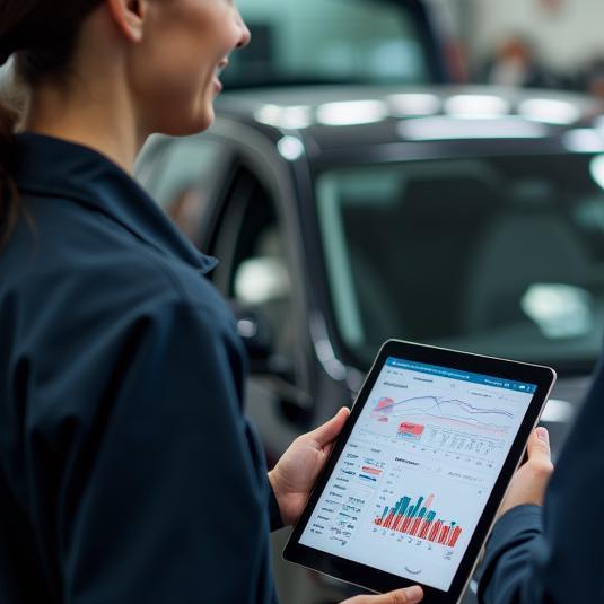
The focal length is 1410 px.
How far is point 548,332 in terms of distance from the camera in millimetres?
3365

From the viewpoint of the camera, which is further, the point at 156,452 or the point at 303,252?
the point at 303,252

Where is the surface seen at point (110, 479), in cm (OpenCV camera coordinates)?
(-15, 14, 109)

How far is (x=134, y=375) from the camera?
43.1 inches

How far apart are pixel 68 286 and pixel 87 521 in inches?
7.4

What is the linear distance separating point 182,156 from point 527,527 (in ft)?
10.2

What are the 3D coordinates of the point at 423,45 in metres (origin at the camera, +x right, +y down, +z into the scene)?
(0.46, -0.96, 5.32)

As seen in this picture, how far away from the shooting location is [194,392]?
3.65 ft

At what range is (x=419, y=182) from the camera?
12.4ft

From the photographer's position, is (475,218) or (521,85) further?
(521,85)

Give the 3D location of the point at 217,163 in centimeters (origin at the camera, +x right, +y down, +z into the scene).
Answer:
(-23, -37, 385)

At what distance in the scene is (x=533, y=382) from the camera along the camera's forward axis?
1506 mm

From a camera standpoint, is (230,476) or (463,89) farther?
(463,89)

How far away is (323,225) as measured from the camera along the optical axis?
3.36m

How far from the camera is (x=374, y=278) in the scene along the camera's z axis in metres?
3.43

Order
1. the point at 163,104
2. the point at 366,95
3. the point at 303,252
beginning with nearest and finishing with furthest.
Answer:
the point at 163,104 → the point at 303,252 → the point at 366,95

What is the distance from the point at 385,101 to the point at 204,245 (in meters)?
0.66

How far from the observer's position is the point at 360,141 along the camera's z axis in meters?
3.56

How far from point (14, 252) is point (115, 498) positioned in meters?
0.24

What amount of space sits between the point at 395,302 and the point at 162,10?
221cm

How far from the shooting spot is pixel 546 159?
3680 millimetres

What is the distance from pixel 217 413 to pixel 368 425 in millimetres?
497

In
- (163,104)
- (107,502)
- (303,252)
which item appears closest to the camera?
(107,502)
